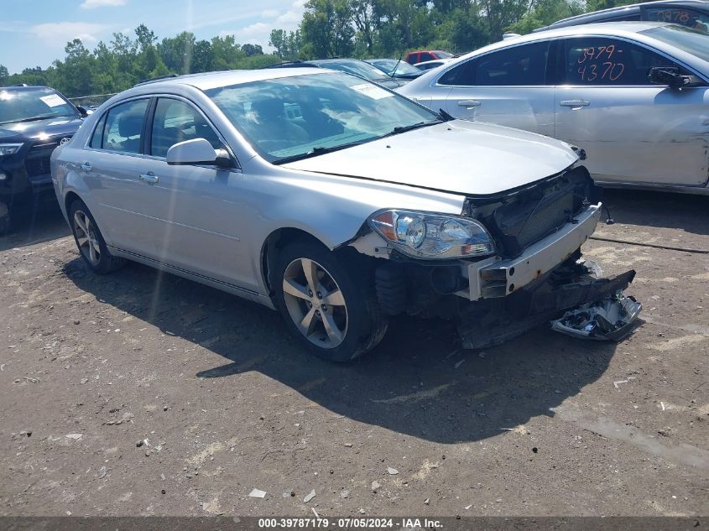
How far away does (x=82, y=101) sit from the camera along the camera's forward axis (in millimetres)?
25078

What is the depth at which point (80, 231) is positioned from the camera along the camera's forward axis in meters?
6.50

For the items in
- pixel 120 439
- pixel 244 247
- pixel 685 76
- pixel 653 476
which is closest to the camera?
pixel 653 476

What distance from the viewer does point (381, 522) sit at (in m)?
2.78

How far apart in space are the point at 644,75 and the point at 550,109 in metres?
0.88

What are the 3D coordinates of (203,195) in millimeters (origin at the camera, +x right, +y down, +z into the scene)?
(-1016, -469, 4508)

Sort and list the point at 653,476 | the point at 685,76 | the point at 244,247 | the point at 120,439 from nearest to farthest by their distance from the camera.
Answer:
the point at 653,476 < the point at 120,439 < the point at 244,247 < the point at 685,76

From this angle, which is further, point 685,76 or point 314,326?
point 685,76

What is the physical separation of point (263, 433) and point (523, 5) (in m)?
75.3

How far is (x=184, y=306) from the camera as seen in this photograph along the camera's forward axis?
5434 millimetres

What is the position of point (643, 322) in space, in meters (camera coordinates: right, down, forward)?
(1.81, 0.36, 4.18)

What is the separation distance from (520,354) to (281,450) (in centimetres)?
154

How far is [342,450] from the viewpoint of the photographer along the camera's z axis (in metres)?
3.28

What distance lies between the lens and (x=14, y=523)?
3072mm

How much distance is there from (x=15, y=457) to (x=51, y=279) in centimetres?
336

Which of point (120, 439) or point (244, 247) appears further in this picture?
point (244, 247)

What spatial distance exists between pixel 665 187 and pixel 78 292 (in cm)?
539

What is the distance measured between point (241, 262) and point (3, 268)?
13.6 ft

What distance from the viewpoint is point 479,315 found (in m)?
3.79

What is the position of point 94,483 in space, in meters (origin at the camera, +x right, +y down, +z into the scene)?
(-1.28, 1.07, 3.29)

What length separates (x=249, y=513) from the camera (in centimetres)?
292

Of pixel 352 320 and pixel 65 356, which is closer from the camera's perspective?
pixel 352 320

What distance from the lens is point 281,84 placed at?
495 centimetres
